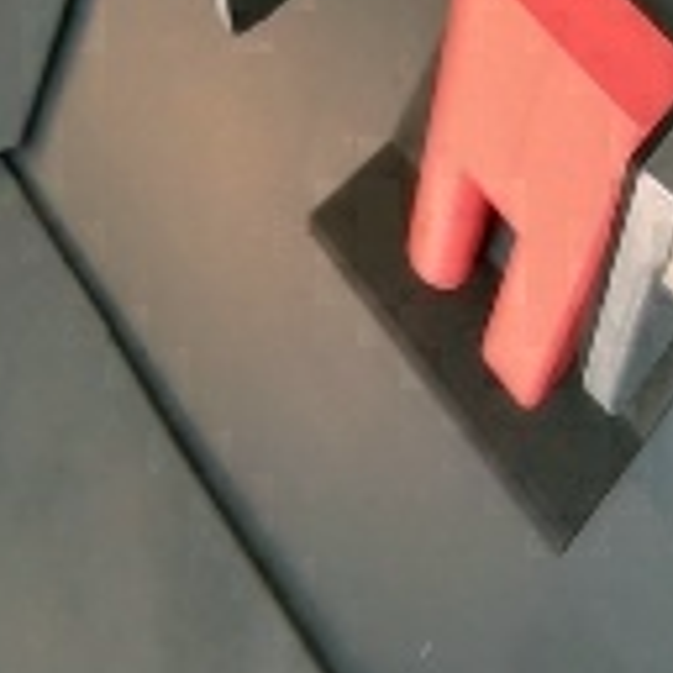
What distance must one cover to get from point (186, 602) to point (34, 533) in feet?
0.238

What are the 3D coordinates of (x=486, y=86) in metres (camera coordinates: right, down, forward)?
(0.039, -0.048, 0.207)

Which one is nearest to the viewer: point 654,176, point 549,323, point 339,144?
point 654,176

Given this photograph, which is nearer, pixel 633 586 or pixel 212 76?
pixel 633 586

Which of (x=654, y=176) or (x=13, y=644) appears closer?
(x=654, y=176)

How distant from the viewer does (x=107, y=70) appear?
1.274 ft

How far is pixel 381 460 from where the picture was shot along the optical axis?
1.065ft

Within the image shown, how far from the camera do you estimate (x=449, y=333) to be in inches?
10.65

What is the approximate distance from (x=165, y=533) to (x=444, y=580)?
0.125 m

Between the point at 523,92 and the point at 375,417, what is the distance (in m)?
0.147

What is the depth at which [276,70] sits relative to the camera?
1.092 feet

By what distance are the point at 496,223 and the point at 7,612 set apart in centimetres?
23.9

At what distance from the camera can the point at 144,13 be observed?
0.371m

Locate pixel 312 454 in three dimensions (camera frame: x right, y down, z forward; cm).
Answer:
(-0.9, 3.7, 34.3)

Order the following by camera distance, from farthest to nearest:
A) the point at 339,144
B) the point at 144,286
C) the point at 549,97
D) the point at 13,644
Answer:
1. the point at 144,286
2. the point at 13,644
3. the point at 339,144
4. the point at 549,97

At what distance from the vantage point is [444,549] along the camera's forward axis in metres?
0.312

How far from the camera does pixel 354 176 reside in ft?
0.961

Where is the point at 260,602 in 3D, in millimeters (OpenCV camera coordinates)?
(-32, 84, 351)

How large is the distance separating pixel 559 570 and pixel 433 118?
0.131m

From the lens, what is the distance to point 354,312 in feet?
1.062

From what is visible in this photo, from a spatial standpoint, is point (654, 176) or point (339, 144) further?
point (339, 144)

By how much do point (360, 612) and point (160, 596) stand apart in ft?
0.281

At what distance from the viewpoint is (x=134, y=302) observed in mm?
395
